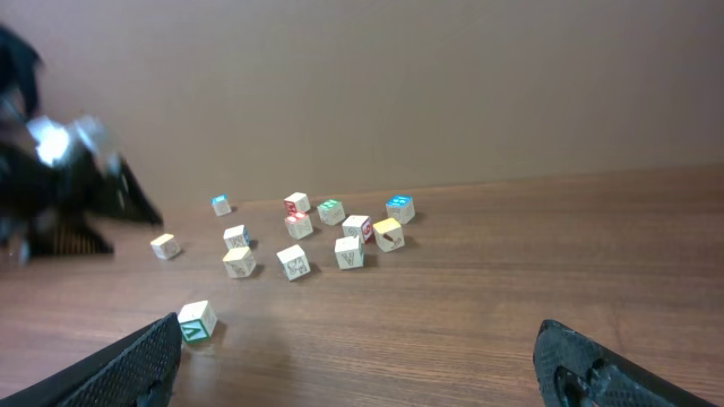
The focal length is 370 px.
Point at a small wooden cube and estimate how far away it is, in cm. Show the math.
Location: (292, 258)
Edge pixels: (288, 249), (300, 276)
Apparent size = sqrt((300 - 288)**2 + (276 - 249)**2) = 30 px
Physical size ~ 3.7 cm
Depth = focal length * physical size / apparent size = 370 * 3.7 / 30 = 45.6 cm
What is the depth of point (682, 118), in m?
0.48
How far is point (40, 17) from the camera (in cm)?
70.4
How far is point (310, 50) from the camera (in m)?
0.58
